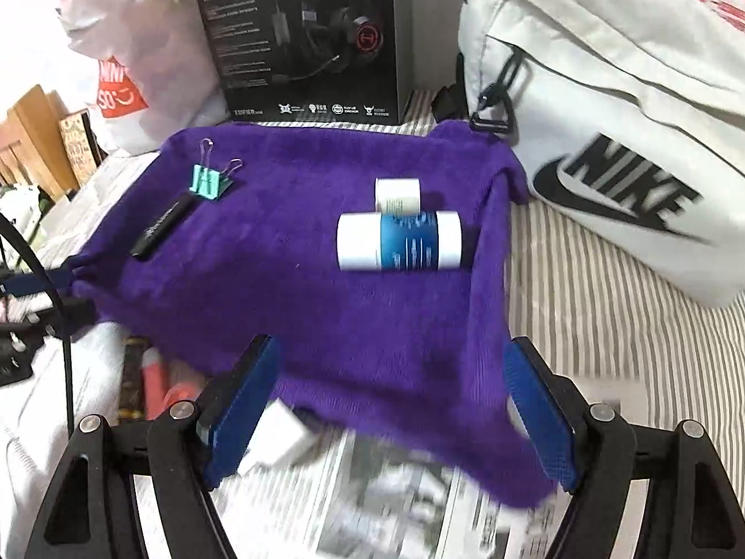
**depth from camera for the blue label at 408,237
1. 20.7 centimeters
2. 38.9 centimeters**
1. 20.7 centimeters

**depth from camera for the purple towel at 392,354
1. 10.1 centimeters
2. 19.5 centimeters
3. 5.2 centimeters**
2. 19.5 centimeters

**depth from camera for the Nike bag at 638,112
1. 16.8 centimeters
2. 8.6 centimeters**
1. 16.8 centimeters

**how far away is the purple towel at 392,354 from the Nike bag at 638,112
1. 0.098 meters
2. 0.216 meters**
2. 0.216 meters

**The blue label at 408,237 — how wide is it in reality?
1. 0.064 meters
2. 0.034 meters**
2. 0.034 meters

